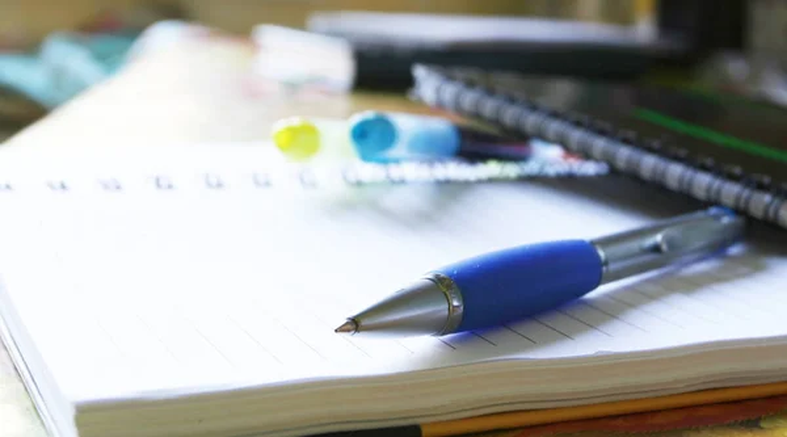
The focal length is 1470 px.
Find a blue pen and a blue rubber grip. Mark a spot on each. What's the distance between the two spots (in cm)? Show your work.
Blue pen: pixel (541, 274), depth ≈ 39.8 cm
Blue rubber grip: pixel (524, 281), depth ≈ 39.3 cm
Gap in the image plane ≈ 0.5 cm
Depth gap = 39.8 − 39.3 = 0.5 cm
Total distance = √(gap in the image plane² + depth gap²) = √(0.5² + 0.5²) = 0.7 cm
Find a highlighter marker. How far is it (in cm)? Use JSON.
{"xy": [426, 139], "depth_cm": 57.6}
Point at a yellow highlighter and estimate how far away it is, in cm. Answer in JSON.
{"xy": [312, 139], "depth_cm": 56.5}
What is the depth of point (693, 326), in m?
0.401
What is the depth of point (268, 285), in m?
0.413
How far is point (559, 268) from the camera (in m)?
0.403
